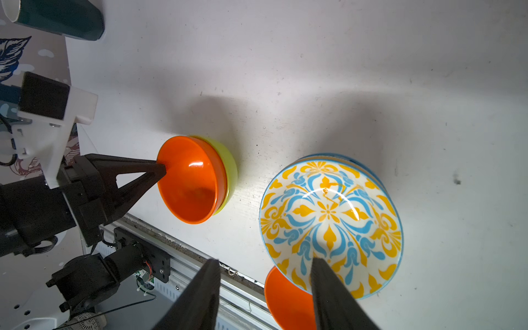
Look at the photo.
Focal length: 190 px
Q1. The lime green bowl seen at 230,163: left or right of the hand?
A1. I'd say left.

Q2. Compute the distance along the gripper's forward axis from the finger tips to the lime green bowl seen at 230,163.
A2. Close to 17.0 centimeters.

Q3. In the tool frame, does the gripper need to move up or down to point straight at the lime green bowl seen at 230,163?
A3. The gripper should go down.

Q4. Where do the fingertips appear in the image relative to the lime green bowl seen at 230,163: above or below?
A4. The fingertips appear below the lime green bowl seen at 230,163 in the image.

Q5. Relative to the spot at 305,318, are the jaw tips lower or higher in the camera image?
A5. In the camera image, the jaw tips appear higher than the spot at 305,318.

